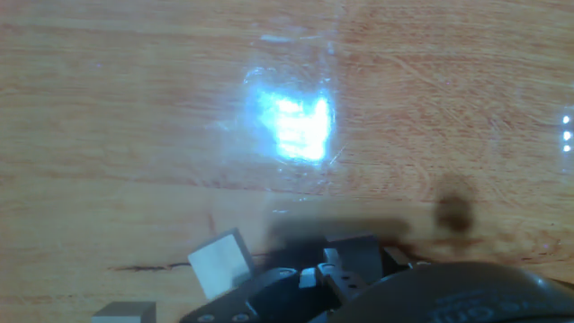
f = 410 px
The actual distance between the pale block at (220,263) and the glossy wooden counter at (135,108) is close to 4.7 inches.
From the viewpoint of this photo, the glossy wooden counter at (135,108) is 11.0 inches away.
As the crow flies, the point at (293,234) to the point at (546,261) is 6.9 inches.
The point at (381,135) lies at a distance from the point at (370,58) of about 2.1 inches.
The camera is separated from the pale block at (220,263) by 9.7 inches.
